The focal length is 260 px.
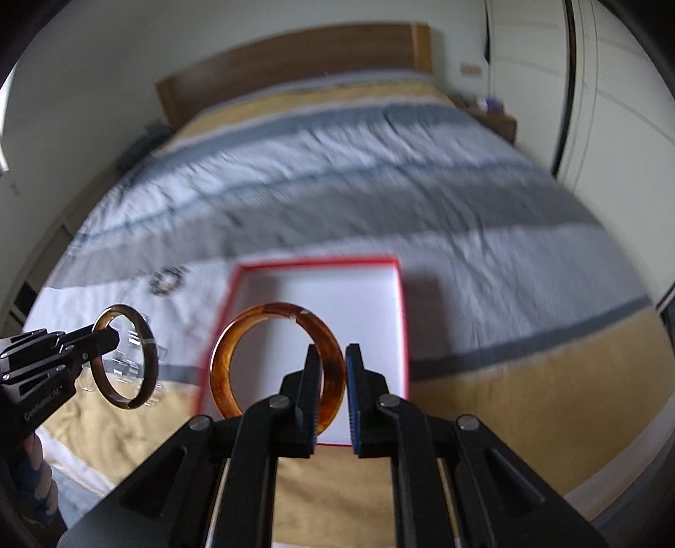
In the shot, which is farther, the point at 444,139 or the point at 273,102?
the point at 273,102

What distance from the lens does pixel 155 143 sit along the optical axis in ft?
4.363

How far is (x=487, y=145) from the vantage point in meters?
0.587

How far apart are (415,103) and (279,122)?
0.609m

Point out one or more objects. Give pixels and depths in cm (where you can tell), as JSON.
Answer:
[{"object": "amber bangle", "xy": [223, 354]}, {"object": "box", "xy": [329, 287], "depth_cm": 32.8}, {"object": "dark bangle", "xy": [147, 350]}]

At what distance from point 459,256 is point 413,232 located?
0.080 metres

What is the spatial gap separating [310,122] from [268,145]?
9.51 inches

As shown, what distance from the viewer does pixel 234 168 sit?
64.7 cm

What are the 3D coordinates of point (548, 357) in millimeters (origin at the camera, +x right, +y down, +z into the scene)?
(251, 86, 216)

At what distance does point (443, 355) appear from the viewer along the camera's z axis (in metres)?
0.251

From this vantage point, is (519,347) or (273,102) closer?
(519,347)

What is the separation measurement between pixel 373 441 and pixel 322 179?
52.8 centimetres

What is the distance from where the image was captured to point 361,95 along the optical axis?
39.82 inches

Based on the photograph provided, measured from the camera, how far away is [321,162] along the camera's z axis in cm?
57.3

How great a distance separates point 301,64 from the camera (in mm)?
1178

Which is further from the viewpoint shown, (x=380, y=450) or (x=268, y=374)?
(x=268, y=374)

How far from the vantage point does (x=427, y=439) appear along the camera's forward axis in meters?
0.055

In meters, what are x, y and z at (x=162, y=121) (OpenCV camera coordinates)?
(-1.311, -1.247, 1.366)
